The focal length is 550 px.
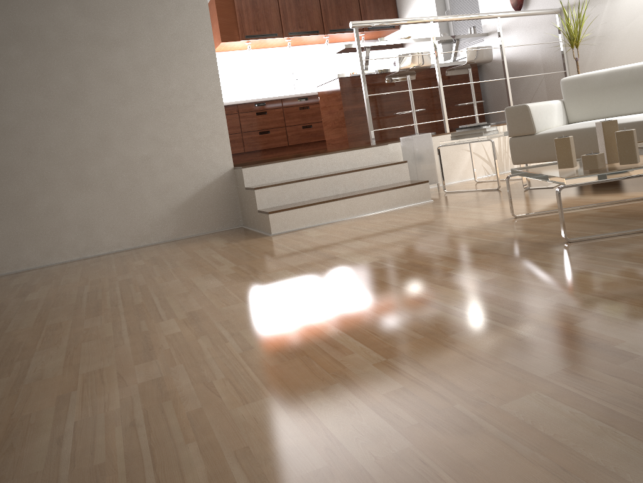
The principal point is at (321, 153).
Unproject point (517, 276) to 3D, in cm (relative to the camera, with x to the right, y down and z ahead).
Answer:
(64, 40, 179)

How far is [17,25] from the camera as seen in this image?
365 centimetres

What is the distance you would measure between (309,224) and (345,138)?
99.1 inches

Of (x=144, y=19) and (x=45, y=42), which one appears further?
(x=144, y=19)

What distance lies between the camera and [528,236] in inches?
92.2

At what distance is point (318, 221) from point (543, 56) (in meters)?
3.51

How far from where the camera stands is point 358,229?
3.18 m

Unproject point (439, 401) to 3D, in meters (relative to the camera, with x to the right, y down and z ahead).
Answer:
(0.23, 0.47, 1.05)

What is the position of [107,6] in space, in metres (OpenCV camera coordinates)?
(-1.51, -1.03, 3.87)

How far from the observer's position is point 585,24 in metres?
5.23

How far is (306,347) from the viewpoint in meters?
1.44

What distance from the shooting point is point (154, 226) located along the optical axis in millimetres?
3923

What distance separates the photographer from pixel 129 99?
3.90m

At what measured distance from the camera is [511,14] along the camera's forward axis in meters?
5.23

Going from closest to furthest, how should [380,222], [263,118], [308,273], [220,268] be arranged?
[308,273], [220,268], [380,222], [263,118]

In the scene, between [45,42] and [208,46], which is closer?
[45,42]

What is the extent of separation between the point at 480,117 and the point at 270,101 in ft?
8.93

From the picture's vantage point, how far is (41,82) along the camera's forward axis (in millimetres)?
3694

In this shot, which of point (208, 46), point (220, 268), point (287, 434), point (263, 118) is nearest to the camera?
point (287, 434)

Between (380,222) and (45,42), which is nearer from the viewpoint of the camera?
(380,222)

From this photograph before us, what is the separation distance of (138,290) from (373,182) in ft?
6.61

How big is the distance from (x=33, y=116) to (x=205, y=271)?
1871mm

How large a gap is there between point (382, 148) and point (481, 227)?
174 cm
